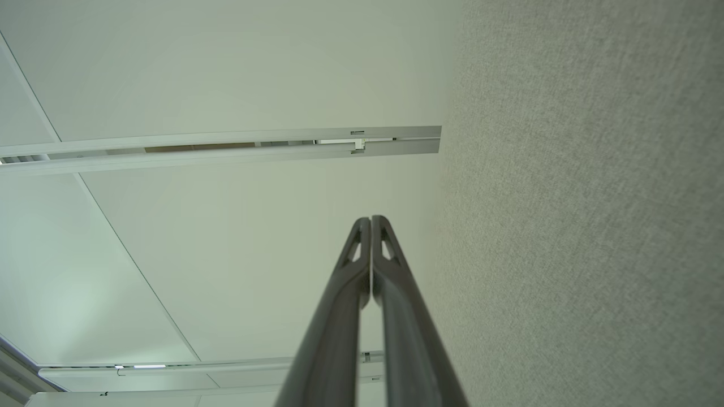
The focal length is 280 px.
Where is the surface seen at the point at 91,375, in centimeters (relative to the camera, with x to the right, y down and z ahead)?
(-125.2, 79.8, 120.9)

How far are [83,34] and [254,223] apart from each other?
0.588 m

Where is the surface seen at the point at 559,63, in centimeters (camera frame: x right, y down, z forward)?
(12.0, -8.5, 16.6)

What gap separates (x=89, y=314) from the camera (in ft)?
3.303

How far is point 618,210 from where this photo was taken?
13.5 centimetres

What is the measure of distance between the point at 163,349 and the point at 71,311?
0.365 m

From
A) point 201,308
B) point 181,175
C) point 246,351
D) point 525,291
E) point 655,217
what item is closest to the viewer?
point 655,217

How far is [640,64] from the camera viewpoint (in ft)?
0.391

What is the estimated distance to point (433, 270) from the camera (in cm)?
44.3

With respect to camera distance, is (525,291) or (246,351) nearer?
(525,291)

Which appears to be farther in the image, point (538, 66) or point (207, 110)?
point (207, 110)

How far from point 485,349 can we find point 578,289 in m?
0.148

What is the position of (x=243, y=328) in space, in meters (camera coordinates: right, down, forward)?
(-0.479, 0.506, 1.114)

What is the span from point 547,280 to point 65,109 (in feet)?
3.361

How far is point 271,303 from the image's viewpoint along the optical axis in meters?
1.048

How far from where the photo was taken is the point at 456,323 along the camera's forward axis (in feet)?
1.146

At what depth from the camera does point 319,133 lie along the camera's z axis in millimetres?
711

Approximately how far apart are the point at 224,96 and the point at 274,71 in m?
0.139

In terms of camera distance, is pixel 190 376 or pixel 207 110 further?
pixel 190 376

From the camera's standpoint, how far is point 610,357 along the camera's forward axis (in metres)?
0.142

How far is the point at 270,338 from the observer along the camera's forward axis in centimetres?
116.3

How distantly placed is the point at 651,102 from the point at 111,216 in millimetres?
1112

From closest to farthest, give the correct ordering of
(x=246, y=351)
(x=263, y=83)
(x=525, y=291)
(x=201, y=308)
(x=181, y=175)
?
(x=525, y=291)
(x=263, y=83)
(x=181, y=175)
(x=201, y=308)
(x=246, y=351)
